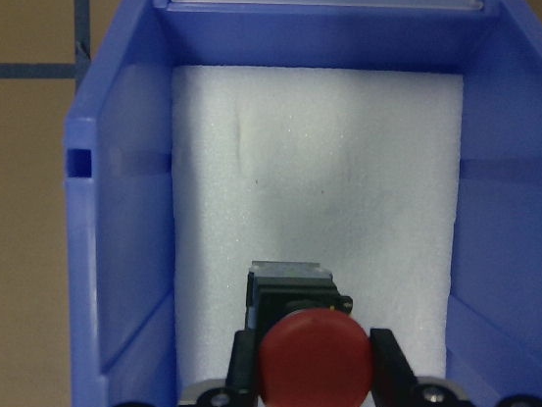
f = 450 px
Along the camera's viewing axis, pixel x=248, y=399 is 118 mm out.
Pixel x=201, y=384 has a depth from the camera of 122 mm.
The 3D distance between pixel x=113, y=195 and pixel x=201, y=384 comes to 93 mm.
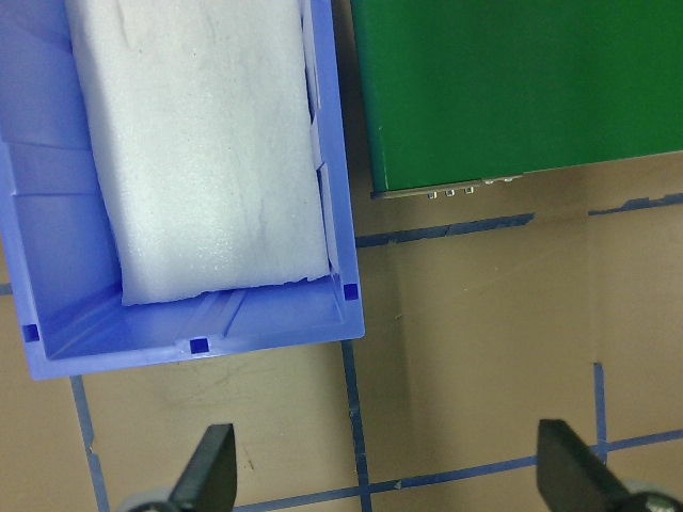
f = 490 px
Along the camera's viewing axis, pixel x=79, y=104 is 371 mm out.
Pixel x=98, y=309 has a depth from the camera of 363 mm.
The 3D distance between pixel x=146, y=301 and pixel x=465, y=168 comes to 267 mm.
